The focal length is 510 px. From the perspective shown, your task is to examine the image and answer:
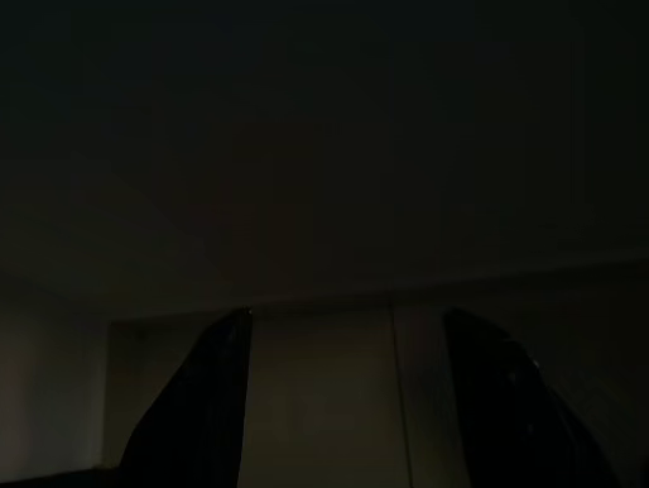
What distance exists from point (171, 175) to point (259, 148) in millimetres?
65

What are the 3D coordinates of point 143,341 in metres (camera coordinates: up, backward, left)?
(-0.149, -0.754, 0.276)

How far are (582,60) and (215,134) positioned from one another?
199mm

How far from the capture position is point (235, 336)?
3.53 inches

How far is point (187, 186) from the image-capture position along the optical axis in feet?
1.14

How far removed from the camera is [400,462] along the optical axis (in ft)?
2.08

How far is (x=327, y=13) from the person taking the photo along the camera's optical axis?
21.4cm

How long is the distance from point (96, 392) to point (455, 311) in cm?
65.8

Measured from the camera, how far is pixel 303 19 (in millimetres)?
216

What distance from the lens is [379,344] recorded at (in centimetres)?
69.2

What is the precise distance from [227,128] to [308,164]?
0.07m

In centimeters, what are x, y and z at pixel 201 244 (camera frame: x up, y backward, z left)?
(-0.1, -44.9, 11.0)

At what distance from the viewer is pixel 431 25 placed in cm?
22.7

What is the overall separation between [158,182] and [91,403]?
1.409ft

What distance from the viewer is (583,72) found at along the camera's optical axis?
268mm

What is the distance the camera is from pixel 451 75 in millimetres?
261

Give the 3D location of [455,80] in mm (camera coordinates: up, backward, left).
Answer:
(85, -265, -68)
